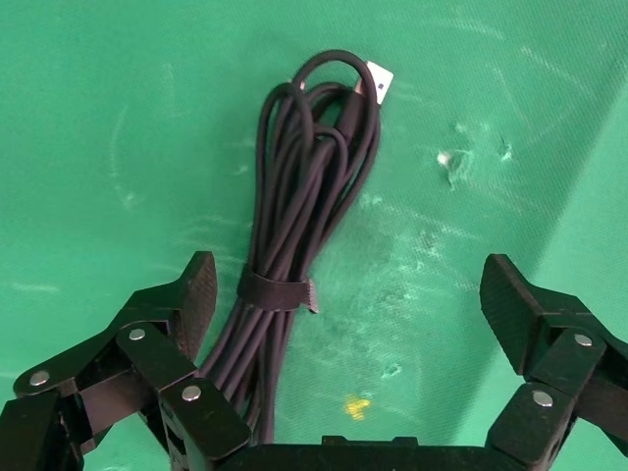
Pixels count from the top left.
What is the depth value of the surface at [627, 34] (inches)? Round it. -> ~6 in.
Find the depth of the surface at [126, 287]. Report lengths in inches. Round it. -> ~6 in.
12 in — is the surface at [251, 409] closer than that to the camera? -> Yes.
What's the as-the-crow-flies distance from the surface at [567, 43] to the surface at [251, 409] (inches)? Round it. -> ~7 in.
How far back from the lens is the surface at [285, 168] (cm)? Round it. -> ~14 cm.
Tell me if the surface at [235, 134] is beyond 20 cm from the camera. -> No.
